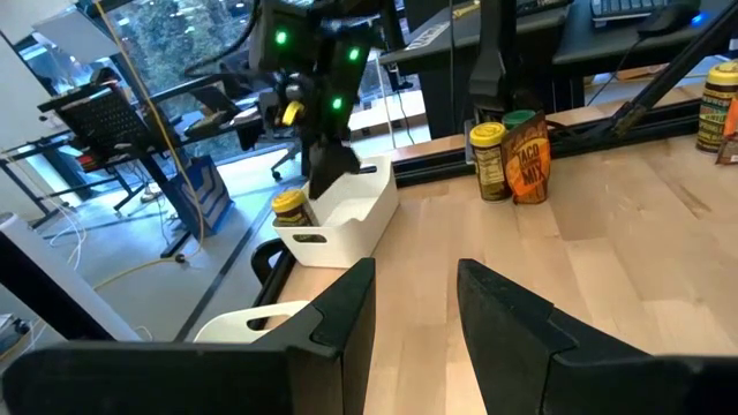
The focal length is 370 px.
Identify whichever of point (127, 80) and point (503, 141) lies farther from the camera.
point (127, 80)

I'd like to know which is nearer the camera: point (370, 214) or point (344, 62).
point (344, 62)

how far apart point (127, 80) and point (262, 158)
135.1 cm

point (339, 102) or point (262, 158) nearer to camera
point (339, 102)

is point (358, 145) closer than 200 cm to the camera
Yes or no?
no

